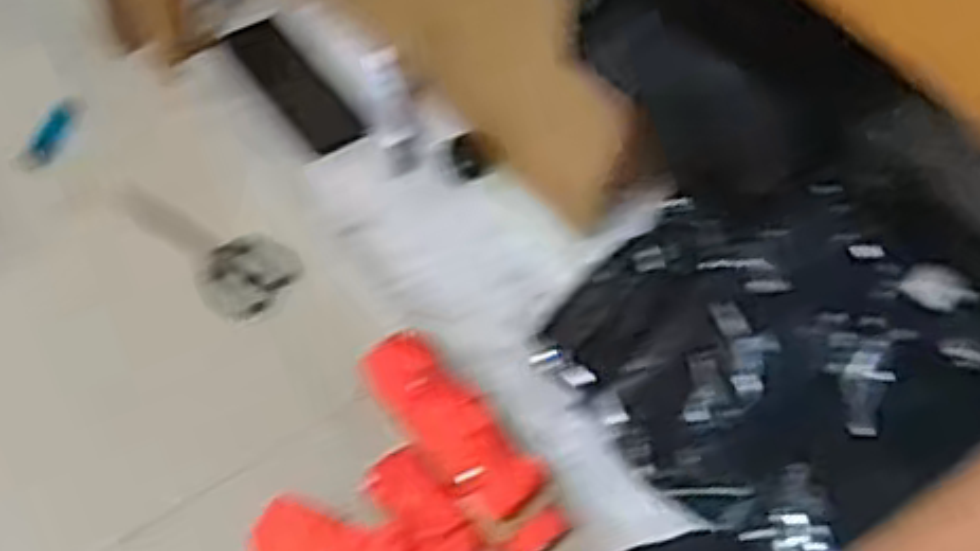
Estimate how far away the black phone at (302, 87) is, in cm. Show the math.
Edges: (243, 23), (345, 148)
Real span across the line of sight ≈ 15.6 cm
Span in pixels = √((345 - 243)² + (148 - 23)²) = 161 px
Focal length ≈ 1370 px
Depth = focal length · real span / span in pixels = 1370 · 15.6 / 161 = 132.7 cm
